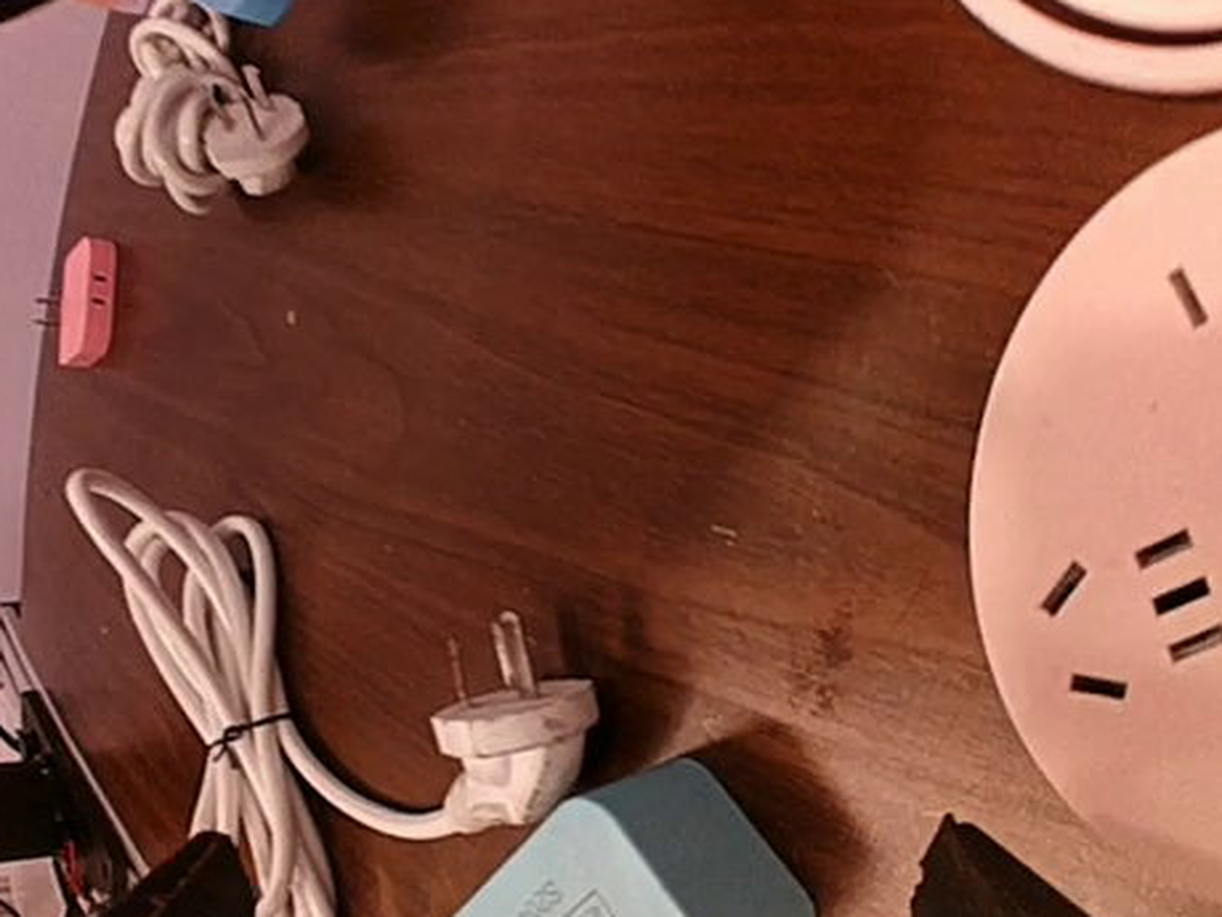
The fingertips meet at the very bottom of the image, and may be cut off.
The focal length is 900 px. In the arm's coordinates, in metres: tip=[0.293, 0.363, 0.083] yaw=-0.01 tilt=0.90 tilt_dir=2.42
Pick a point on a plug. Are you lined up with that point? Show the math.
Plug: pixel (519, 737)
Going straight down, the gripper lands at: (880, 754)
Gap right in the image ≈ -0.058 m
Gap up in the image ≈ 0.002 m
Image right, in the arm's axes = (cos(yaw), sin(yaw)) = (cos(-0.01), sin(-0.01)) = (1.000, -0.010)
Image up, in the arm's axes = (-sin(yaw), cos(yaw)) = (0.010, 1.000)
Move = gap right · image right + gap up · image up = -0.058 · (1.000, -0.010) + 0.002 · (0.010, 1.000) = (-0.058, 0.003) m
Target = tip + move = (0.293, 0.363) + (-0.058, 0.003) = (0.235, 0.366) m
Length of the move = √((-0.058)² + 0.003²) = 0.058 m
Lined up (within 0.02 m)? 0.058 ≥ 0.02, so no
